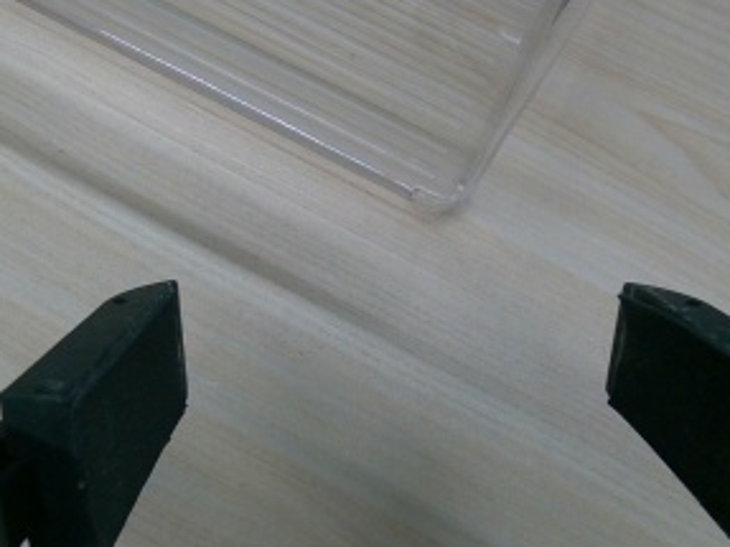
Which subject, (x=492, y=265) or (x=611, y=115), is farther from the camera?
(x=611, y=115)

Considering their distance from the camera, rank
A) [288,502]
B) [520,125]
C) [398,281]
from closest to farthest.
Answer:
[288,502] < [398,281] < [520,125]

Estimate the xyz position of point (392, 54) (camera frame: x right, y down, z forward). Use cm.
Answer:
(0.9, -7.2, 18.1)

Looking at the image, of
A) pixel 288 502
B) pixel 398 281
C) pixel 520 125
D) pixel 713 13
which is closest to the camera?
pixel 288 502

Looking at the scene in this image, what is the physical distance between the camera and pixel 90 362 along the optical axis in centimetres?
6.6

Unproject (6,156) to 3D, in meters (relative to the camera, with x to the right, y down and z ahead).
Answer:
(-0.098, -0.032, 0.147)

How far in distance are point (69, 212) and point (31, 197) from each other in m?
0.01

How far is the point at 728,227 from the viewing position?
0.17 meters

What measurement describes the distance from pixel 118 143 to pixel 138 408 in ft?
0.34

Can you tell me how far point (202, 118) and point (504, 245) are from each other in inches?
3.76

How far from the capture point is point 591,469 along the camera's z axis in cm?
13.8

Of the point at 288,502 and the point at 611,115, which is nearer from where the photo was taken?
the point at 288,502

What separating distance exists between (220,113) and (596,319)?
123 mm

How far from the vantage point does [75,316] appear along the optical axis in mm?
134

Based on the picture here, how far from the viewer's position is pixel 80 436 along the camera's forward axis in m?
0.06

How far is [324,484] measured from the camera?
12.7 cm

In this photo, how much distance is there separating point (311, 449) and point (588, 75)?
0.505 feet

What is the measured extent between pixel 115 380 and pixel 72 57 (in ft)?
0.44

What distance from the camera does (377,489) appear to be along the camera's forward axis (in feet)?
0.42

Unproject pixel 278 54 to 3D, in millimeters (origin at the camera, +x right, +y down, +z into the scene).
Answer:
(-27, -69, 174)

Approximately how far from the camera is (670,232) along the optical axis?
0.17m

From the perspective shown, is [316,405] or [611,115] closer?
[316,405]

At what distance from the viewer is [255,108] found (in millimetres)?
165
